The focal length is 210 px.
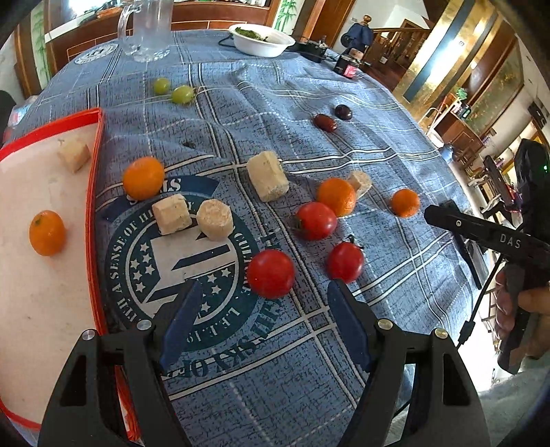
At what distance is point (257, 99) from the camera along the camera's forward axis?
237 mm

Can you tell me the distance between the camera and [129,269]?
12.8 cm

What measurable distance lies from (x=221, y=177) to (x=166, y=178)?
4.9 cm

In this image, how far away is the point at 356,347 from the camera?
69 millimetres

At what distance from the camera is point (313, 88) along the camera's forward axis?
1.087ft

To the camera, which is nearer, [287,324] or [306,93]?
[287,324]

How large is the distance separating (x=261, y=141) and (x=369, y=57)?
3.738m

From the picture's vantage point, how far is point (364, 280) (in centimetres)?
16.9

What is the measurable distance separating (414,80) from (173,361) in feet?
8.484

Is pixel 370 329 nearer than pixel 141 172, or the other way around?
pixel 370 329

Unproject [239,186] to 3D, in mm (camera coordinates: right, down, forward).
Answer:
(-22, -35, 186)

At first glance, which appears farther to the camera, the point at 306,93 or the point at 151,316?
the point at 306,93

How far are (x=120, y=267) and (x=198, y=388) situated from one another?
100 millimetres

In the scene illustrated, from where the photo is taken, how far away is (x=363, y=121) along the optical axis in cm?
31.9

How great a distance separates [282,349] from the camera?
131 mm

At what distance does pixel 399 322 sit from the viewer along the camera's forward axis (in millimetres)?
154

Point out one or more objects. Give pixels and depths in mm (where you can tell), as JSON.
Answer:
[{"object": "red-rimmed tray", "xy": [92, 192], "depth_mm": 120}, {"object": "blue plaid cloth", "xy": [343, 103]}, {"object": "tomato", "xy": [271, 274], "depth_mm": 131}]

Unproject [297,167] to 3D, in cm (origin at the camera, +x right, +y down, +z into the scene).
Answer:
(3.5, -6.2, 21.7)
